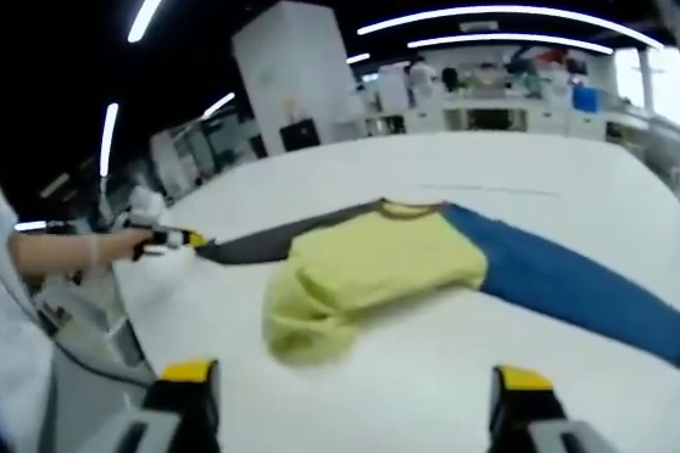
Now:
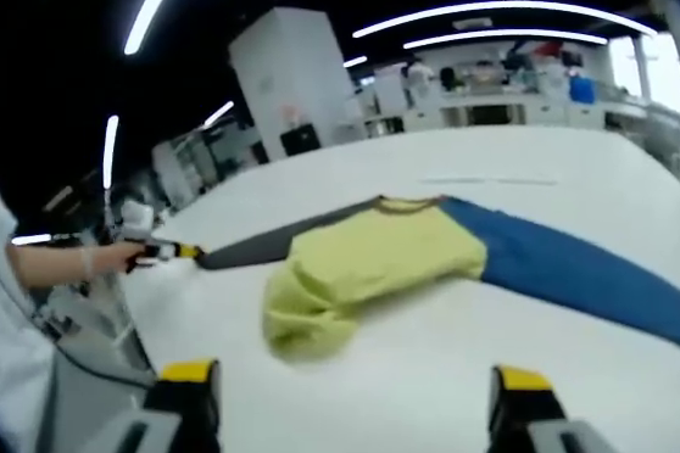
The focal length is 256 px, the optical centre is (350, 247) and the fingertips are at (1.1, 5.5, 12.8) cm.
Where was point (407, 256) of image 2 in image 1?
[410, 264]
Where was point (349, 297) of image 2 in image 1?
[352, 304]
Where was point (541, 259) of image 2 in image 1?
[541, 273]
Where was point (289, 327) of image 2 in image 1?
[291, 330]
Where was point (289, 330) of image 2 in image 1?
[291, 334]
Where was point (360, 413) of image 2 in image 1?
[361, 418]
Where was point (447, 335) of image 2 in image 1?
[448, 344]
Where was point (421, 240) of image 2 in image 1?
[422, 248]
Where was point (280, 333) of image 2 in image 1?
[282, 336]
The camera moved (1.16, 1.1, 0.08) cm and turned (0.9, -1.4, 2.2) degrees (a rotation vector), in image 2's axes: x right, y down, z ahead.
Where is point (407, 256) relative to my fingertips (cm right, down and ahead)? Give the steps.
Match in image 1: (410, 264)
Lens distortion: small
Without the rotation = (410, 264) rotated by (-0.9, 1.4, -2.2) degrees = (417, 266)
Disparity in x = 417 - 407 = 10 px
Pixels from centre = 417 - 350 = 67 px
Depth = (focal length * move right - pixels from centre * move ahead) / disparity = (256 * 1.16 - 67 * 0.08) / 10 = (296.96 - 5.36) / 10 = 291.6 / 10 = 29.2 cm
Right of the camera ~ 6.7 cm
Down from the camera ~ 1.0 cm
From the fingertips = (right, down, depth) - fingertips = (6.7, 1.0, 29.2) - (1.1, 5.5, 12.8) = (5.6, -4.5, 16.4) cm
Between the fingers? no
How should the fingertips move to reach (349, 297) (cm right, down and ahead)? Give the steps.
Match in image 1: (352, 304)
Lens distortion: small
Without the rotation = (352, 304) rotated by (-0.9, 1.4, -2.2) degrees = (361, 308)
Disparity in x = 361 - 349 = 12 px
Pixels from centre = 361 - 350 = 11 px
Depth = (focal length * move right - pixels from centre * move ahead) / disparity = (256 * 1.16 - 11 * 0.08) / 12 = (296.96 - 0.88) / 12 = 296.08 / 12 = 24.7 cm
Right of the camera = (x - centre x) * depth / focal length = (349 - 350) * 24.7 / 256 = -0.1 cm
Down from the camera = (y - centre y) * depth / focal length = (297 - 247) * 24.7 / 256 = 4.8 cm
From the fingertips = (right, down, depth) - fingertips = (-0.1, 4.8, 24.7) - (1.1, 5.5, 12.8) = (-1.2, -0.7, 11.9) cm
Between the fingers? no
